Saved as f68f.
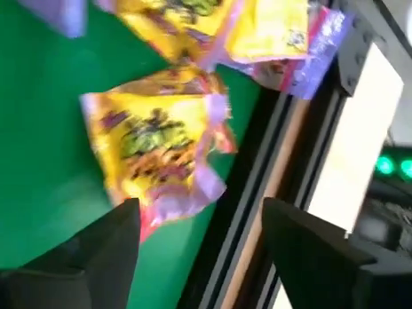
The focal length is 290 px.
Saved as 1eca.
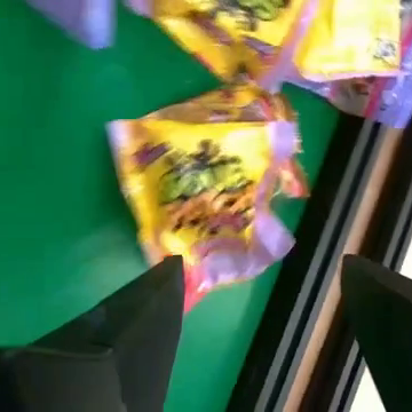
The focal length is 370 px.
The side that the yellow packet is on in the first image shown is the right.
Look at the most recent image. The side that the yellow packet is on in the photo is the right.
